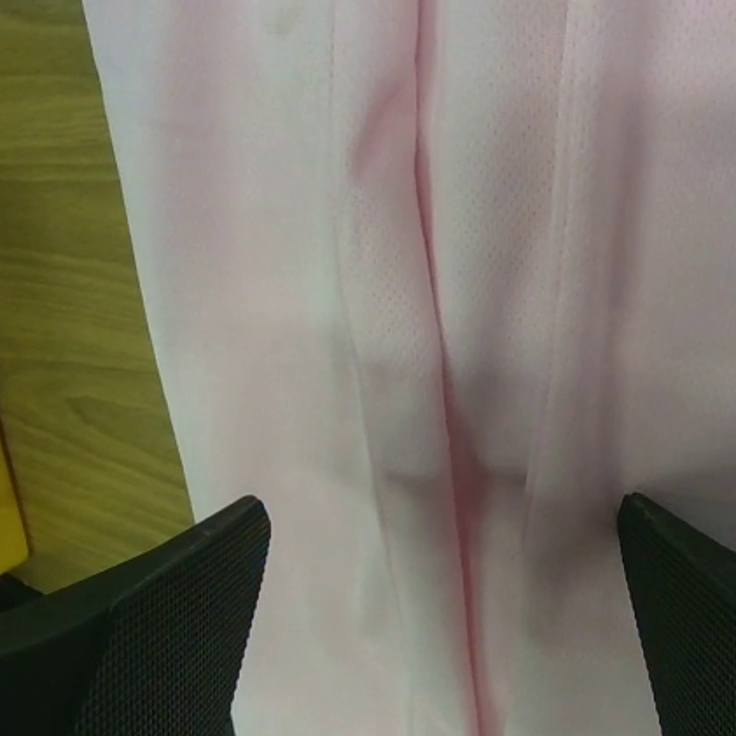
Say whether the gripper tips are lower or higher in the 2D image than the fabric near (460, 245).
lower
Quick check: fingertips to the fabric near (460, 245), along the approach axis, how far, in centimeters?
3.9 cm
